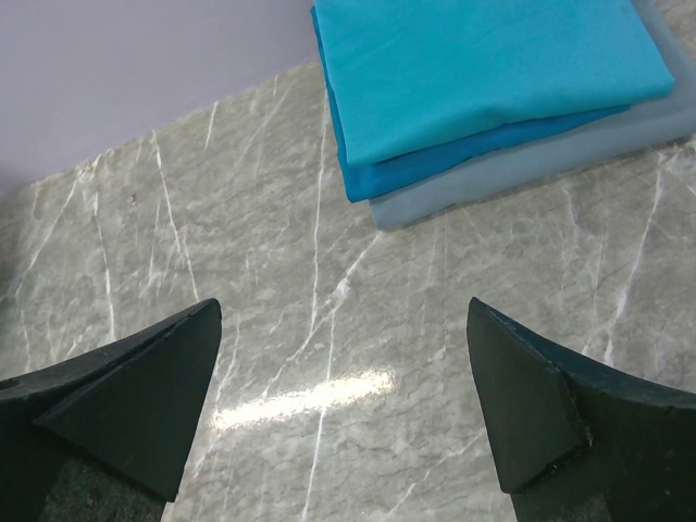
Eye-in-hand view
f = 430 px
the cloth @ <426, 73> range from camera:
31.8 centimetres.
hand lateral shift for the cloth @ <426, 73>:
Right by 5.6 centimetres.
